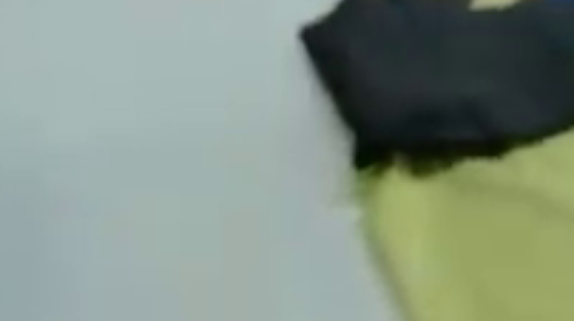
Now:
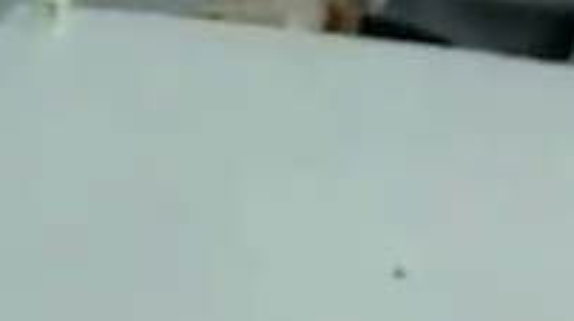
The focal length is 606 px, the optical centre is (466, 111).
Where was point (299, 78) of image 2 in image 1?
out of view
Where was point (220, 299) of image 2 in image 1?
out of view
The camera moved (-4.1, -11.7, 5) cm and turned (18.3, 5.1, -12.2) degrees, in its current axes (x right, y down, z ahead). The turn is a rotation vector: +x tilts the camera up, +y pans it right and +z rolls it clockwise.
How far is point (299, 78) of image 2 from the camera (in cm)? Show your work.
Same point in image 1: out of view, so can't triangulate
Estimated depth ≈ 77.3 cm
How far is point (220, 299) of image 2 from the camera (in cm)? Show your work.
Same point in image 1: out of view, so can't triangulate
Estimated depth ≈ 37.1 cm
